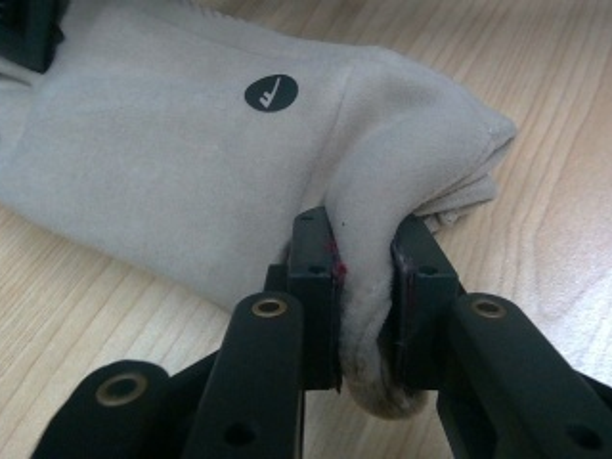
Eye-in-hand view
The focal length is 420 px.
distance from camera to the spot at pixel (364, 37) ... 6.5 in
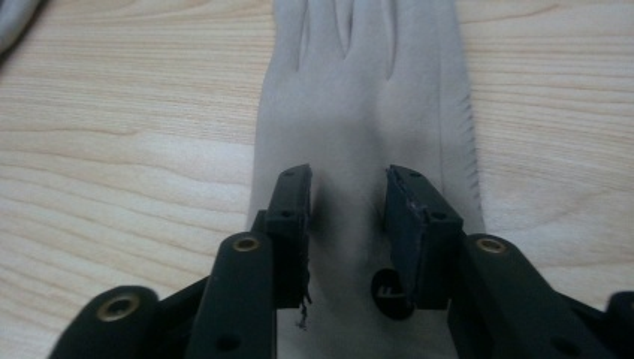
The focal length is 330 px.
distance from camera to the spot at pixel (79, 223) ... 5.3 in
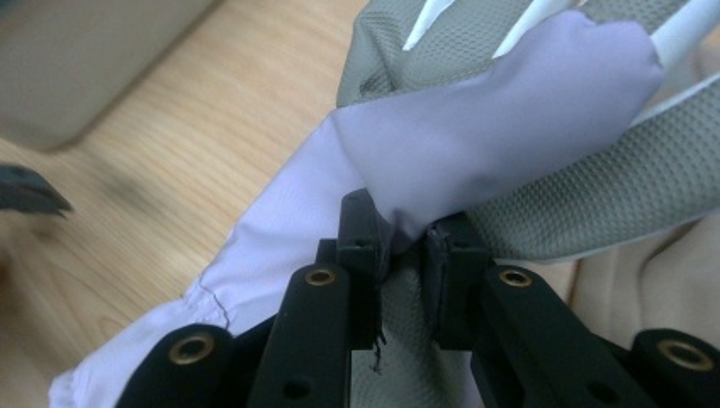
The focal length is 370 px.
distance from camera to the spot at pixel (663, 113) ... 3.2 in
